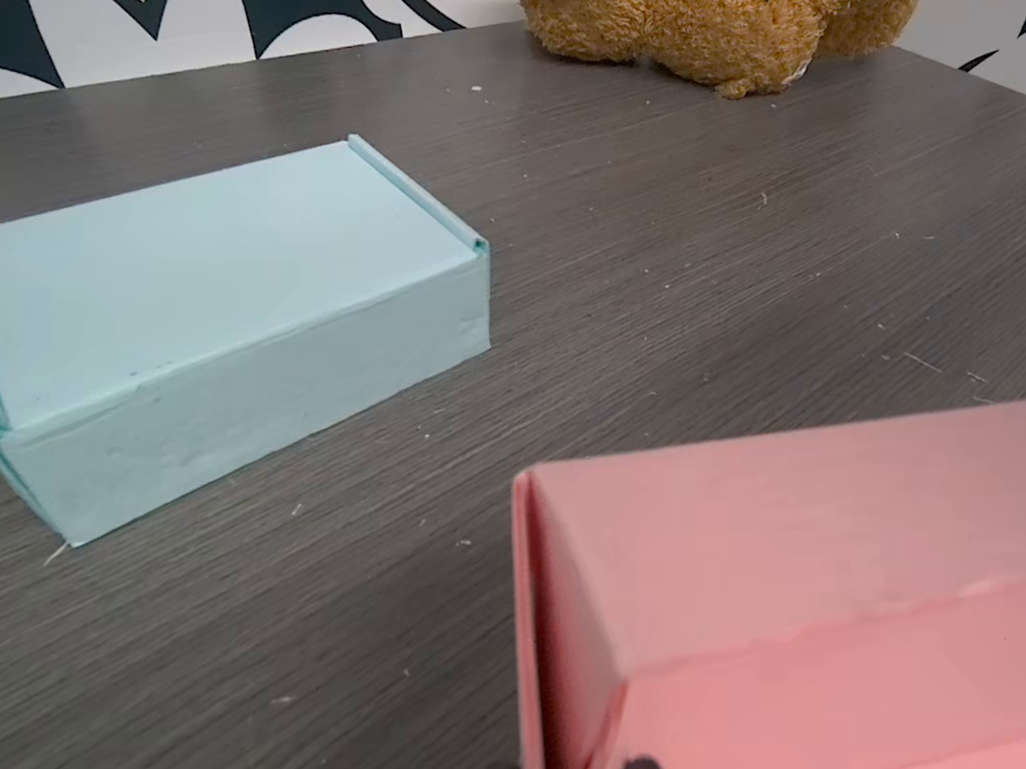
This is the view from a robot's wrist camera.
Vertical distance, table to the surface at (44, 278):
4.1cm
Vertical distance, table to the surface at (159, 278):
4.1cm
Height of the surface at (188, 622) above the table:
0.0cm
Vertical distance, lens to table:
16.5cm
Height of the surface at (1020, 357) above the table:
0.0cm
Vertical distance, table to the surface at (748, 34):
4.2cm
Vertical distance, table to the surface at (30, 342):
4.1cm
